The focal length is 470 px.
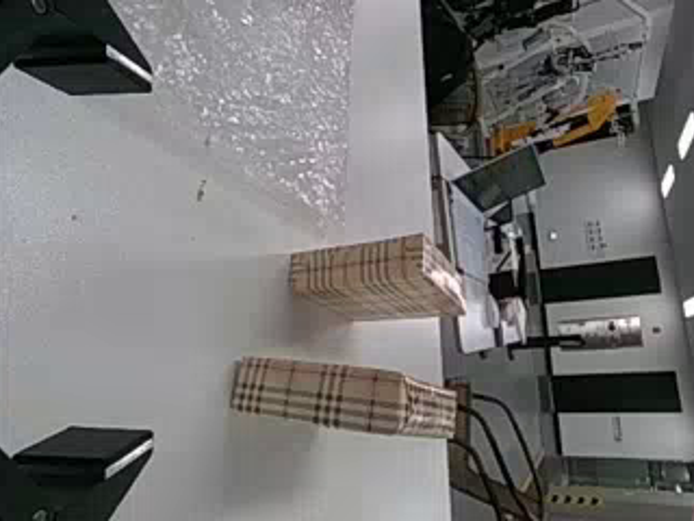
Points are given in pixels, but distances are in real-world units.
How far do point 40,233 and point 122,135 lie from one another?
0.065m

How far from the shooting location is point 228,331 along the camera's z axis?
0.282m

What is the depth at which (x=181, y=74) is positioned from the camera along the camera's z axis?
0.894ft

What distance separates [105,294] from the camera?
21.5 cm

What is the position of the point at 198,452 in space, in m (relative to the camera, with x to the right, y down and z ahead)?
(-0.077, 0.100, 0.250)

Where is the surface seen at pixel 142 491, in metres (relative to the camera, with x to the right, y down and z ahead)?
(-0.092, 0.105, 0.219)

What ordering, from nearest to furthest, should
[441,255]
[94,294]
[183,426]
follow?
[94,294]
[183,426]
[441,255]

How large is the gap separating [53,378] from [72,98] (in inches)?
4.70

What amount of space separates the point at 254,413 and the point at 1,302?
0.513ft

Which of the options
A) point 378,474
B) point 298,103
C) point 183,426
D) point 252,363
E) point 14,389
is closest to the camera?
point 14,389

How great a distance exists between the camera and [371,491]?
41.8cm

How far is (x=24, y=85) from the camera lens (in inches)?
7.69

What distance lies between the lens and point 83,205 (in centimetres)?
21.1

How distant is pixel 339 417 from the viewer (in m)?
0.240

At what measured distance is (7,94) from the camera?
189 mm

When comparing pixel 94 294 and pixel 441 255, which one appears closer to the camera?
pixel 94 294

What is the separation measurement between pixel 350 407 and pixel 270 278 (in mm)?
119

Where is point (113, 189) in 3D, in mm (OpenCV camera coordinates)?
(-108, -33, 226)

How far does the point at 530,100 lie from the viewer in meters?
4.906

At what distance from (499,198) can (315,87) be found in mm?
1171

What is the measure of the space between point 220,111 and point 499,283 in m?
1.361

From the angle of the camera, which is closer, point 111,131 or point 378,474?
point 111,131

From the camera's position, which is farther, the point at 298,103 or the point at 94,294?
the point at 298,103
